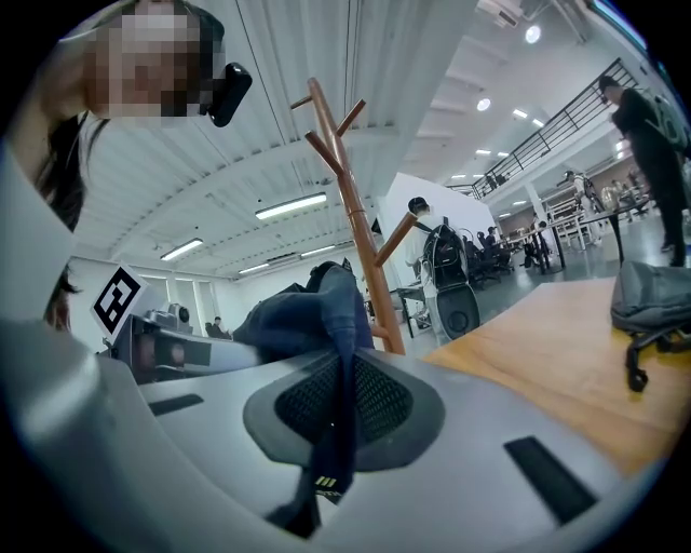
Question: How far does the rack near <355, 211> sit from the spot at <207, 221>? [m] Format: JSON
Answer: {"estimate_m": 3.71}

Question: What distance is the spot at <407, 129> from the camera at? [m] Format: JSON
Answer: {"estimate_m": 1.54}

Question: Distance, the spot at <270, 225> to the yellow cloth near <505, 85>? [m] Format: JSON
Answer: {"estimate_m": null}

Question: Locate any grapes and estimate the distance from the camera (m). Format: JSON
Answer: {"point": null, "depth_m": null}

